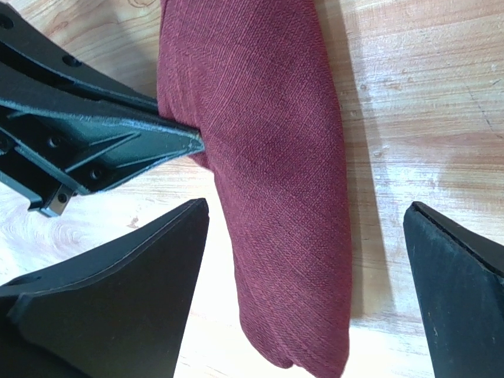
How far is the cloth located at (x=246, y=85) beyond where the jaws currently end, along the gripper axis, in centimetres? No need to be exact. 5
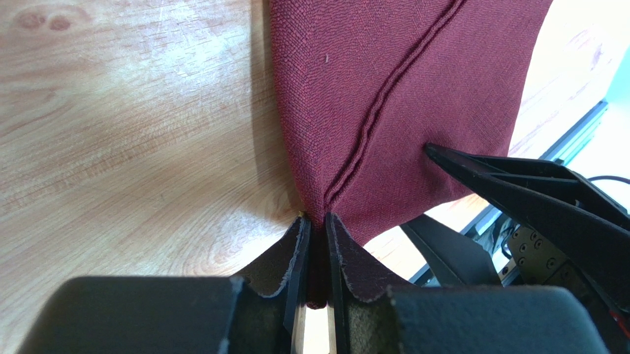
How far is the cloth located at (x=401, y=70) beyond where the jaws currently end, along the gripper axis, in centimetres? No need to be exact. 7
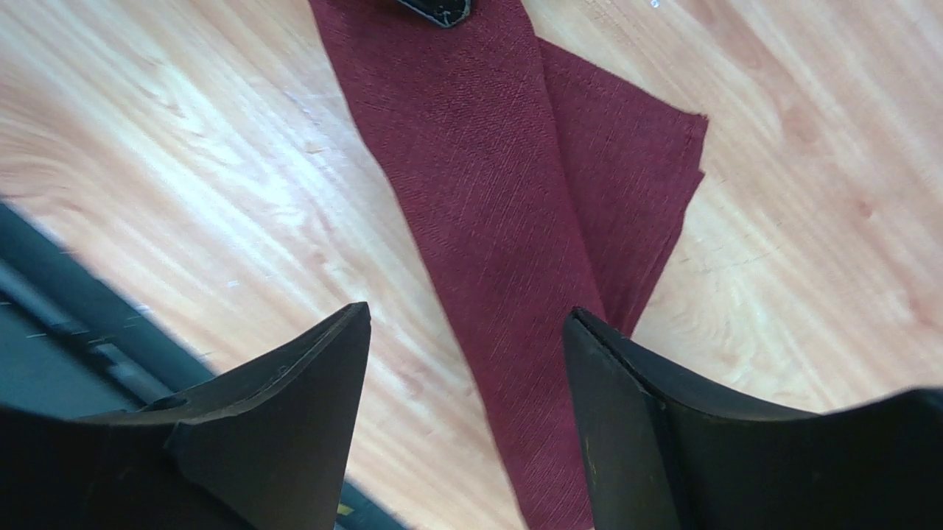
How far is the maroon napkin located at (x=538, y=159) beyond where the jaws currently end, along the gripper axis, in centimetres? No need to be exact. 7
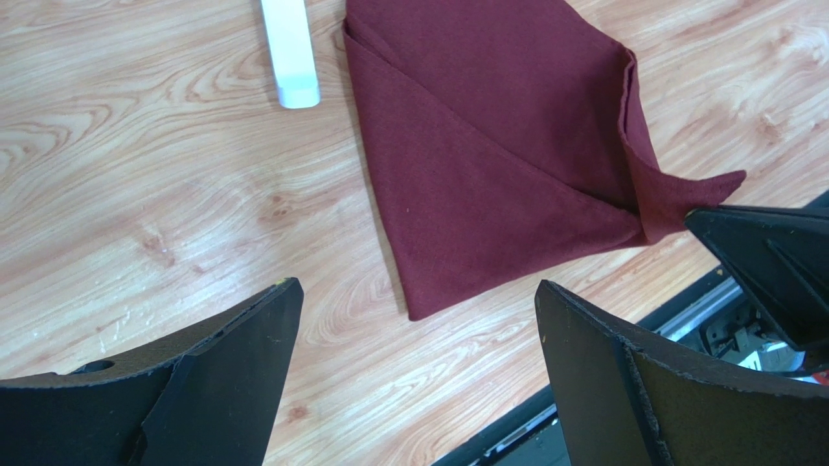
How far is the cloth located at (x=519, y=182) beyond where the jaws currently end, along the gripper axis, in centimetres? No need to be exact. 21
